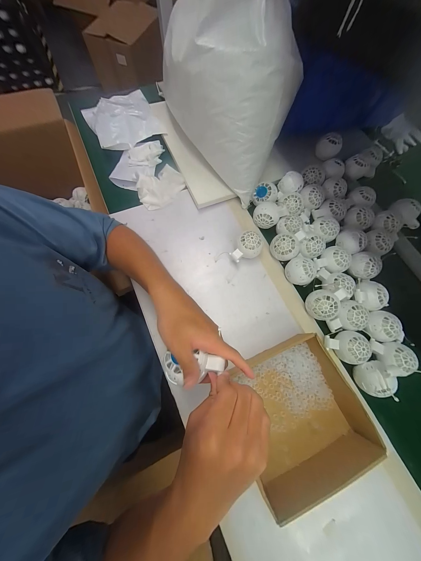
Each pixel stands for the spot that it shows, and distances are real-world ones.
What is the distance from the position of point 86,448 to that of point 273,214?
0.508 metres

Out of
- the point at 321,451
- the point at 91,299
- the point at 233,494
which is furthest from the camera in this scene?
the point at 321,451

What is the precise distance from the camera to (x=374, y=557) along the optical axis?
30.8cm

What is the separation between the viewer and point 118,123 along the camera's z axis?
0.524 meters

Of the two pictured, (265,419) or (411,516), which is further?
(411,516)

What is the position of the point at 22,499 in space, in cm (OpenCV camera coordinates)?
(-16.4, 19.1, 16.4)

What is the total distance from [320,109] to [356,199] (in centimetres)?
37.3

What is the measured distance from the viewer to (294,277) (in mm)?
417

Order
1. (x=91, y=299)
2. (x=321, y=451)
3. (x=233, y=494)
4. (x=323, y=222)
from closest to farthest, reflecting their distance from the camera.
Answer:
1. (x=233, y=494)
2. (x=91, y=299)
3. (x=321, y=451)
4. (x=323, y=222)

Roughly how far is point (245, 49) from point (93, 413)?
1.914 ft

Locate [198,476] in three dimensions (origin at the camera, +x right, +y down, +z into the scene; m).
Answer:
(-0.011, 0.184, 0.177)

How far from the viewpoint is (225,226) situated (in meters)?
0.480

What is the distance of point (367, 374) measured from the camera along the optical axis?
1.156 feet

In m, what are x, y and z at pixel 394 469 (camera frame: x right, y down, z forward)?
(0.331, 0.340, 0.338)

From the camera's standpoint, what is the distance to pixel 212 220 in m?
0.486

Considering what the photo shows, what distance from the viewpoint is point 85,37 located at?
1346 mm

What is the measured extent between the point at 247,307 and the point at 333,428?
0.272 meters

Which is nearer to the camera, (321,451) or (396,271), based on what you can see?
(321,451)

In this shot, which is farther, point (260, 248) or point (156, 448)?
point (156, 448)

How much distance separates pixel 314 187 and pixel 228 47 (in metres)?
0.314

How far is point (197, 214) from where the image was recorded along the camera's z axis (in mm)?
491

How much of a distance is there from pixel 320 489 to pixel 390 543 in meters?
0.182

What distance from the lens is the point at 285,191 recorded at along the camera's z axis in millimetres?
484
